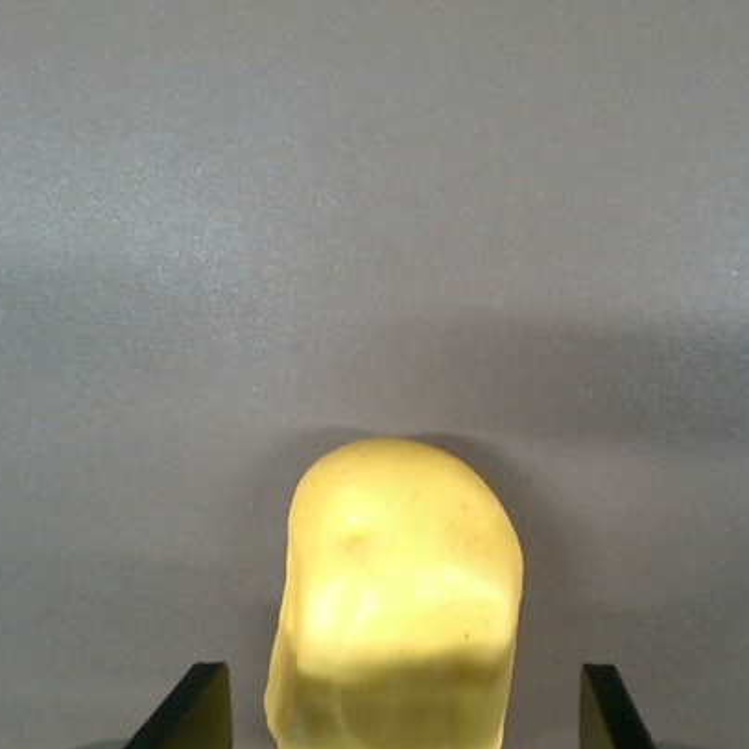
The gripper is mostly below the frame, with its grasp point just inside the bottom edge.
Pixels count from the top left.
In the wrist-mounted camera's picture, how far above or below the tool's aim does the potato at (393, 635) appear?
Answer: A correction of 0.026 meters up.
